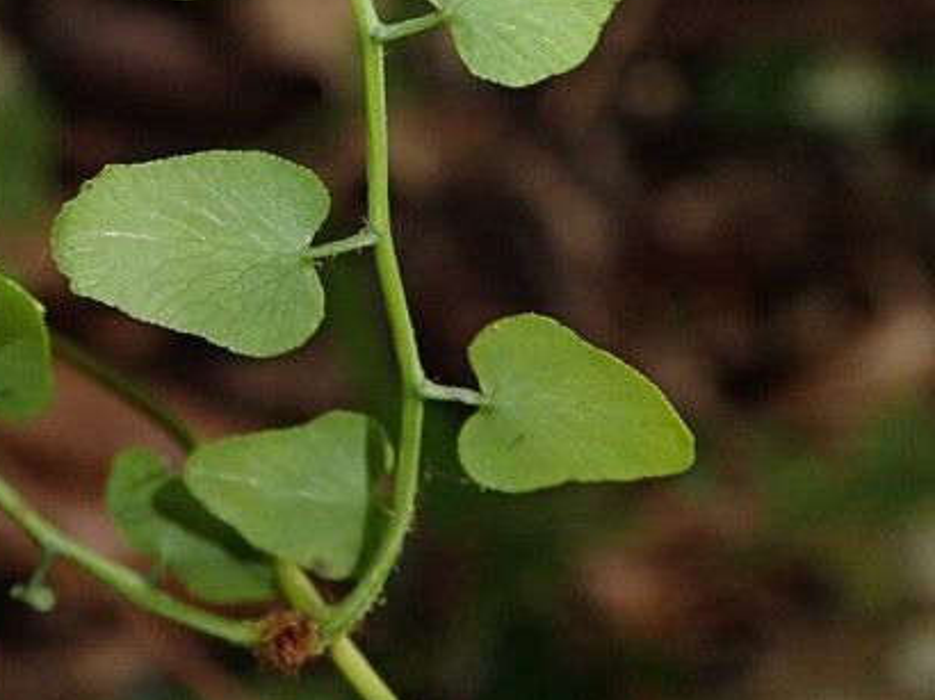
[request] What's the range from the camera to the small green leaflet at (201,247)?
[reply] 20.6 centimetres
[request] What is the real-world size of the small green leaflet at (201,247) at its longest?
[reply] 1.7 centimetres
